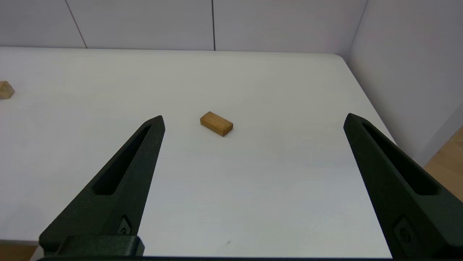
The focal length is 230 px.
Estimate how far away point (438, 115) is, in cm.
35.9
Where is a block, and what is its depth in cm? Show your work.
Position in the image: (216, 123)
Edges: (202, 116), (230, 131)
Size in pixels = sqrt((230 - 202)^2 + (131 - 116)^2) = 32 px
Physical size: about 6.0 cm
Depth = focal length * physical size / size in pixels = 230 * 6.0 / 32 = 43.1 cm
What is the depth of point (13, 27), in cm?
66.7
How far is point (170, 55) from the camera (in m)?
0.688
